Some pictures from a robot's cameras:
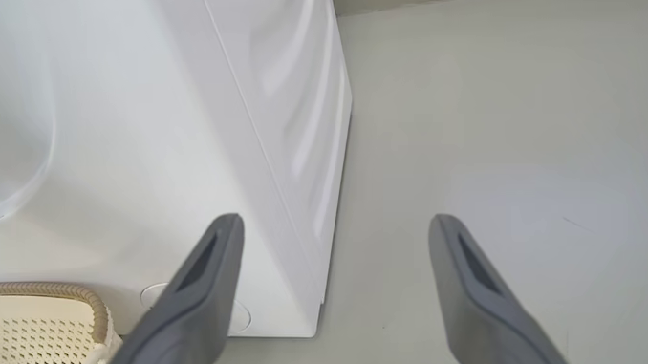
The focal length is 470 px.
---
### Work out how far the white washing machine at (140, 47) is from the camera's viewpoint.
24.1 centimeters

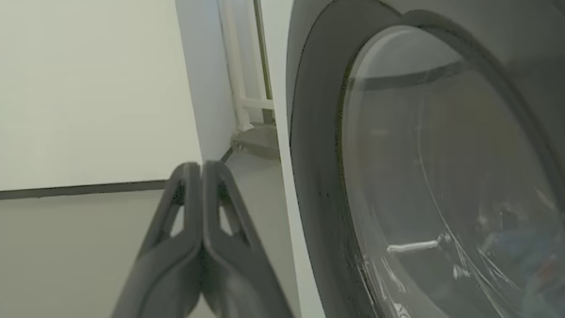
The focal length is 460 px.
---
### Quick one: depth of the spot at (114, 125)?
166.1 centimeters

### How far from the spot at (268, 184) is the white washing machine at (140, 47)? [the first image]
14.8 centimeters

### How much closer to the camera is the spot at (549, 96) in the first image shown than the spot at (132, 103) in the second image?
96.7 centimeters

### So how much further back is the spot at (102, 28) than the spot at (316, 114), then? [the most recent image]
103.6 centimeters

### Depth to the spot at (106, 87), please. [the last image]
161.7 centimeters

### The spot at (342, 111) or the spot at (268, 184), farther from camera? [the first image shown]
the spot at (342, 111)

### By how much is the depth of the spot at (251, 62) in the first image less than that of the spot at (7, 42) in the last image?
126.8 centimeters

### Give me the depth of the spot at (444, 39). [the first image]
84.1 centimeters

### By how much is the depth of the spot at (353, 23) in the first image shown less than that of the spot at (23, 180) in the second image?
79.3 centimeters

